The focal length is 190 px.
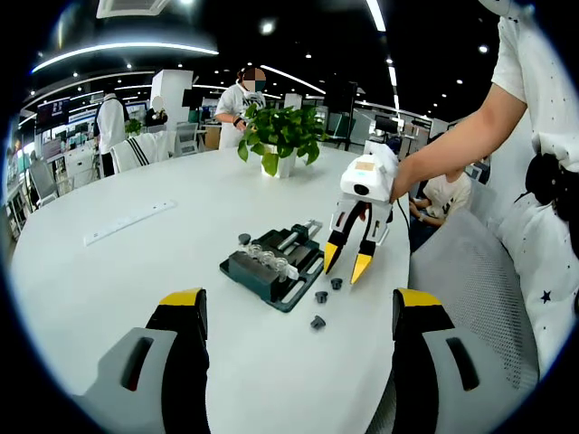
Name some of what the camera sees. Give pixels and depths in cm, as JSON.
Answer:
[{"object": "vise", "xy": [271, 268], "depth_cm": 25.2}, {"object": "potted plant", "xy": [281, 136], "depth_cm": 65.4}]

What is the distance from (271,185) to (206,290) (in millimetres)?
481

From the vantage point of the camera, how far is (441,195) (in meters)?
0.91

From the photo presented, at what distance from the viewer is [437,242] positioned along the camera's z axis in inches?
12.07

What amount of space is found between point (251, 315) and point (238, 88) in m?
1.55

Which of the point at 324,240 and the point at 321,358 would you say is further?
the point at 324,240

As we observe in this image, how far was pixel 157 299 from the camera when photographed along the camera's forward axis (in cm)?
20.6

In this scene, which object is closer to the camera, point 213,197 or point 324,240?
point 324,240

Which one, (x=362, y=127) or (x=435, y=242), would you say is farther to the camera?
(x=362, y=127)

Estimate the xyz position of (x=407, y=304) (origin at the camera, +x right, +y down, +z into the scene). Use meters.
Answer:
(0.061, 0.051, 0.080)

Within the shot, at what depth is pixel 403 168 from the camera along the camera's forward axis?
297 millimetres

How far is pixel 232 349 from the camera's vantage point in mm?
173

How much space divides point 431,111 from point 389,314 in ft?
21.95

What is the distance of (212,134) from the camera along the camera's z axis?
384.6 centimetres

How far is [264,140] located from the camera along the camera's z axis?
0.67 metres

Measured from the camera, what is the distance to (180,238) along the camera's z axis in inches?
13.60

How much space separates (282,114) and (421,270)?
656 mm

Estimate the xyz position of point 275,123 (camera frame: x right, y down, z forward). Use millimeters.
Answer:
(-70, -318, 643)
